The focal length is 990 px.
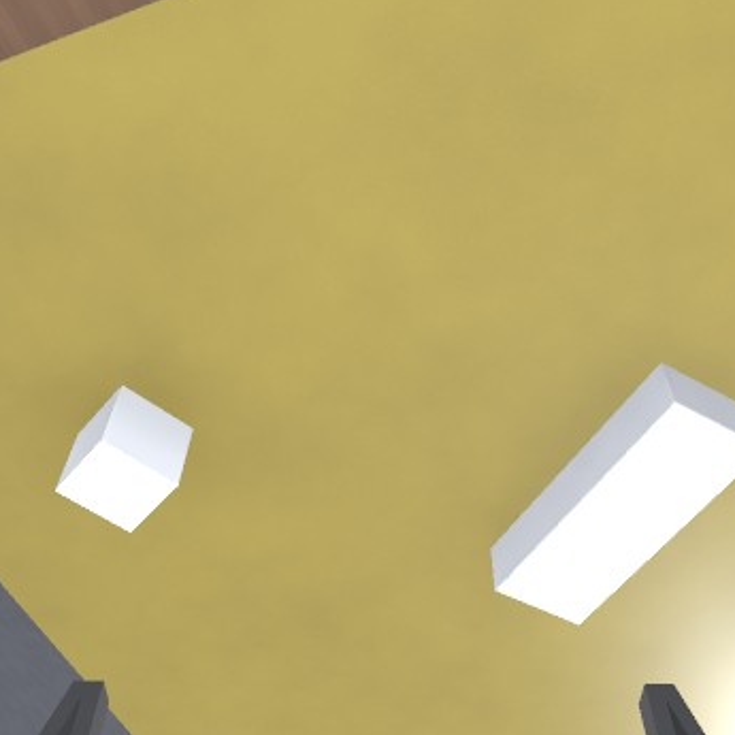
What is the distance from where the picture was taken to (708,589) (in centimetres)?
39.9

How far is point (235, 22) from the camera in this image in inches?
10.67

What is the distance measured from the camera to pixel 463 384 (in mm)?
341

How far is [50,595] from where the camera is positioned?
0.411 metres

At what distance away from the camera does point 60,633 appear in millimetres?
426

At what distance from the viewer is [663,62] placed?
0.274 m

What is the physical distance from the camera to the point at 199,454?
14.31 inches

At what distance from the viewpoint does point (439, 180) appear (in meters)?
0.296

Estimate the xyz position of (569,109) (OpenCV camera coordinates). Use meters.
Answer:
(0.058, -0.074, 0.283)

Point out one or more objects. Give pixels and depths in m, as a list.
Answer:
- block [625, 495]: 0.339 m
